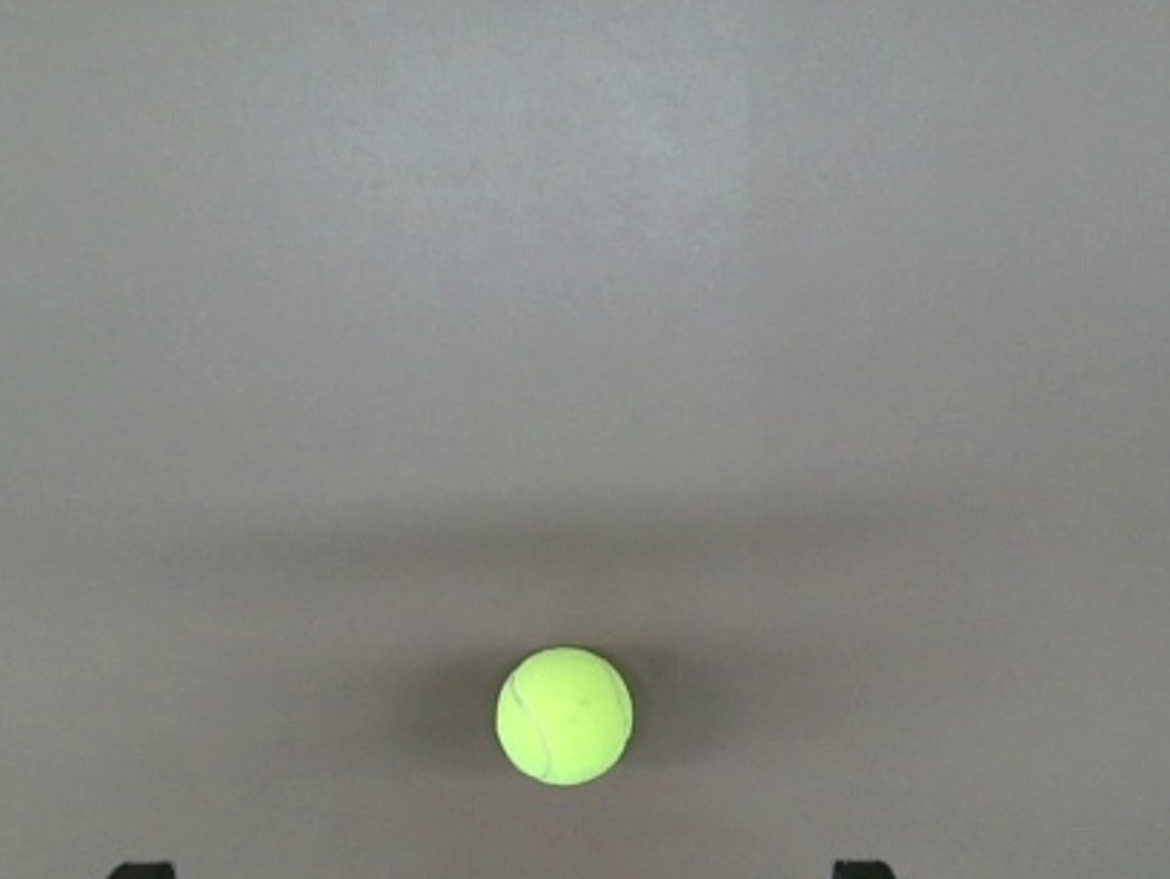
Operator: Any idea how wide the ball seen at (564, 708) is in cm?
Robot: 6.2
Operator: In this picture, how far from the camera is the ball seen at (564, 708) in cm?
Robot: 50.3
